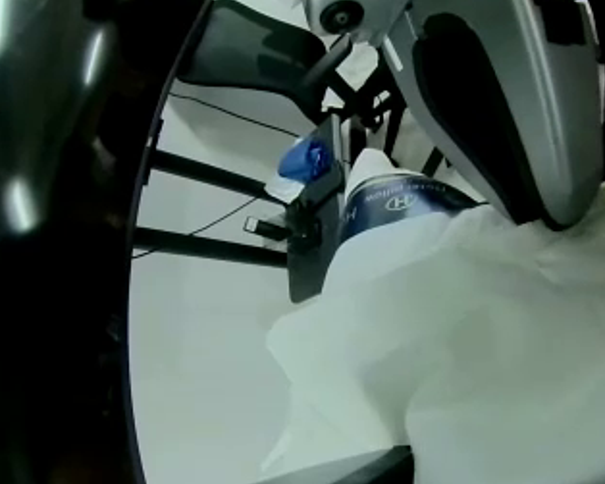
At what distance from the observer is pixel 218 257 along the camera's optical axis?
763 mm

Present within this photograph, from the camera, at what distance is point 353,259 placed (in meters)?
0.17

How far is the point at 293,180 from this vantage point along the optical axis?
0.79 m

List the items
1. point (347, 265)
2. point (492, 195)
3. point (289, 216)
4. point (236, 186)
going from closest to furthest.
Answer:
point (492, 195), point (347, 265), point (289, 216), point (236, 186)

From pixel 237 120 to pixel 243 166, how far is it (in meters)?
0.22

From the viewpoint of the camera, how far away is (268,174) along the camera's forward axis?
1309 millimetres

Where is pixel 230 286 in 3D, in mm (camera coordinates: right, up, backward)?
(-252, -147, -1045)

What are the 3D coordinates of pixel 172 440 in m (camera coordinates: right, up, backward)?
(-0.433, -0.559, -0.782)

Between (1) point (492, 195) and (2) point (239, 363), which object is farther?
(2) point (239, 363)

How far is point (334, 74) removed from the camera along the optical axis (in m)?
0.90

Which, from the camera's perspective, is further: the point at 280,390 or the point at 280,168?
the point at 280,390

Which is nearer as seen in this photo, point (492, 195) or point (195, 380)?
point (492, 195)

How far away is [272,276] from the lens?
1.14 meters

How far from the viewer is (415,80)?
0.11m

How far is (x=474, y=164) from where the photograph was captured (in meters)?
0.11

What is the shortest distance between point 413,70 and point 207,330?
983 millimetres

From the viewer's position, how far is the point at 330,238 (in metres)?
0.66

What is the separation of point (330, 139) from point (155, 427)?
3.066ft

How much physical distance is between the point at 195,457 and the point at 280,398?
0.35 metres

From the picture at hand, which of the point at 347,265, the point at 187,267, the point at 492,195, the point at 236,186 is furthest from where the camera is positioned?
the point at 187,267

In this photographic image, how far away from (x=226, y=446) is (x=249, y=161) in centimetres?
106.4

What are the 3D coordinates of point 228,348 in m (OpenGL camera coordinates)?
(-0.260, -0.341, -0.971)

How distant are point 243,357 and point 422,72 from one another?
3.351 feet
